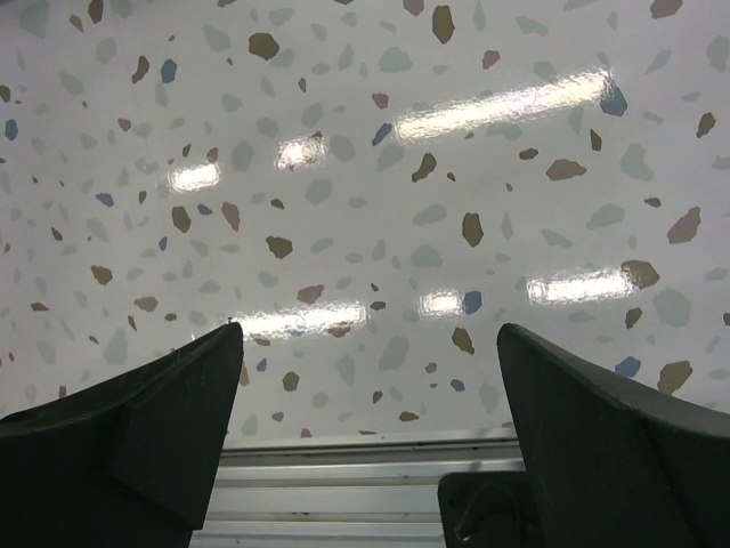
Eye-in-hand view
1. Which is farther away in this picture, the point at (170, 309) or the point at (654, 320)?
The point at (170, 309) is further away.
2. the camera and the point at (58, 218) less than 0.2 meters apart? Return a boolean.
false
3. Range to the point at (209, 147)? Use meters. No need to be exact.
Approximately 0.30 meters.
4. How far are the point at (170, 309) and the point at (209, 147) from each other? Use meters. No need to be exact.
Best guess: 0.12 meters.
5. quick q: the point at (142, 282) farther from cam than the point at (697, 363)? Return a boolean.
true
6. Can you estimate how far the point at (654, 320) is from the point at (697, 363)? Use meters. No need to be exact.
Estimated: 0.04 meters.
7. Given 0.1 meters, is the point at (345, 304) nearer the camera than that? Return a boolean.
false
